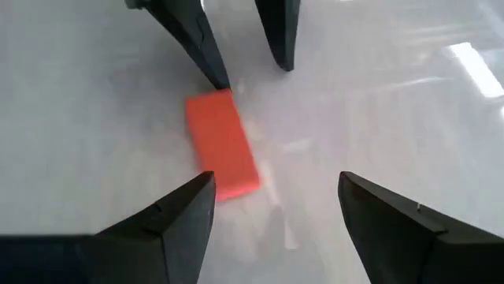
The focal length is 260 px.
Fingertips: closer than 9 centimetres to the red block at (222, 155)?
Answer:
Yes
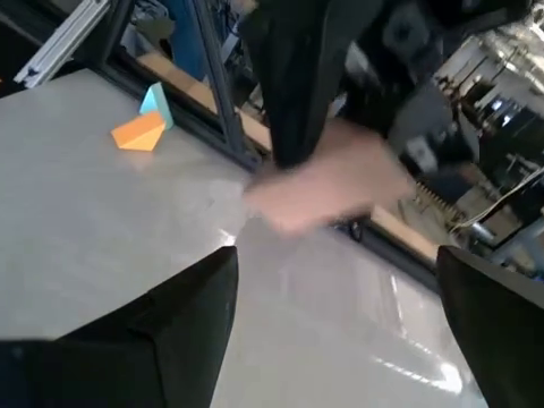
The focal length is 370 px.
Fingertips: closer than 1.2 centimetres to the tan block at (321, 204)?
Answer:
No
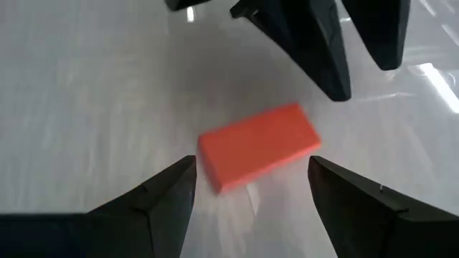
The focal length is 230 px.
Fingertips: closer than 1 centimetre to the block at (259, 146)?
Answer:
No
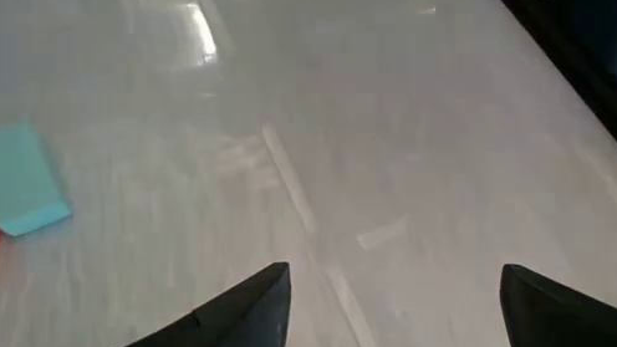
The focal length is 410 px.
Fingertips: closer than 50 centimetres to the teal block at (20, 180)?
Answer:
Yes
